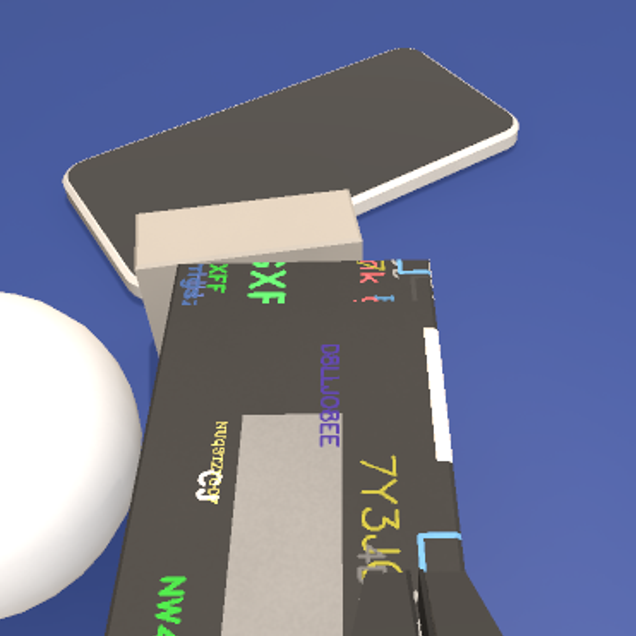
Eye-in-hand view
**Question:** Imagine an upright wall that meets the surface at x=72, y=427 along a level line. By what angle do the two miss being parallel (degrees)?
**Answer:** 33 deg.

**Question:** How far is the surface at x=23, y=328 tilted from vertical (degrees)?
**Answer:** 54 deg.

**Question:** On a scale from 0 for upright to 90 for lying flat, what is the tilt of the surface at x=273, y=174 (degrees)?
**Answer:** 90 deg.

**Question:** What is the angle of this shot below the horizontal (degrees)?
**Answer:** 47 deg.

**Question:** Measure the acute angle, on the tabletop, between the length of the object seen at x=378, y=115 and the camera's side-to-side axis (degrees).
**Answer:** 32 deg.

